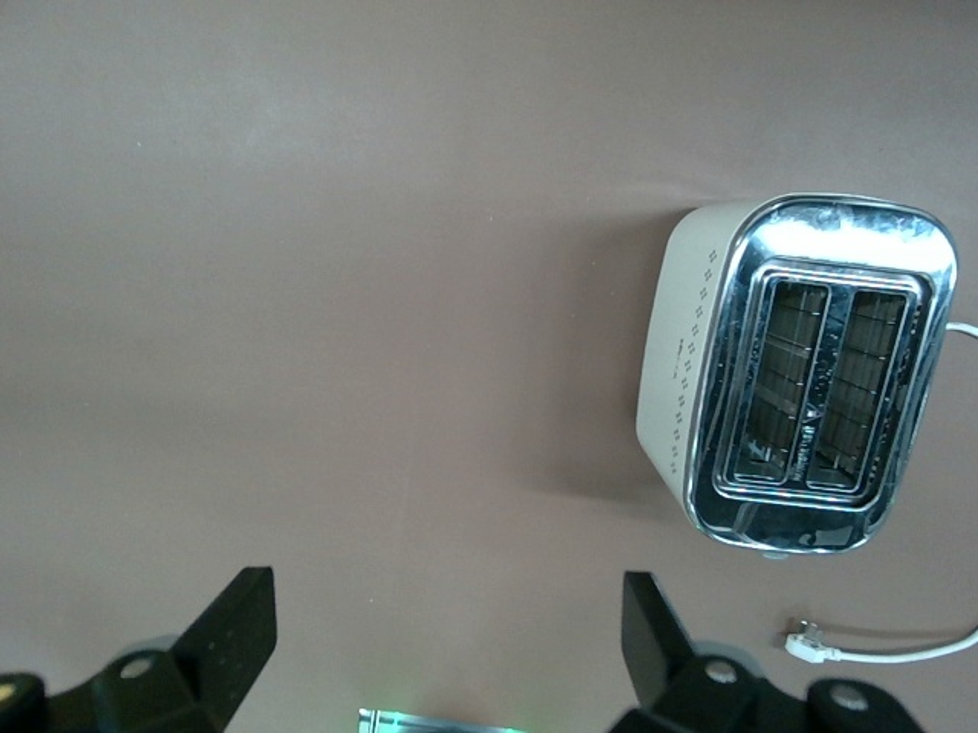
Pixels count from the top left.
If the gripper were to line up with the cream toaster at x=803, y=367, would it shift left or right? From what I can see, right.
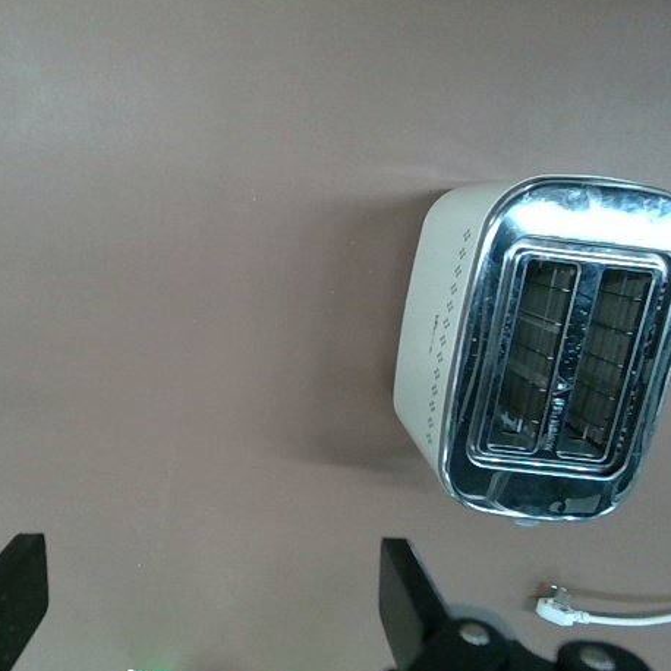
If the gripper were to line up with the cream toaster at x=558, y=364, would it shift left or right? From what I can see, right.
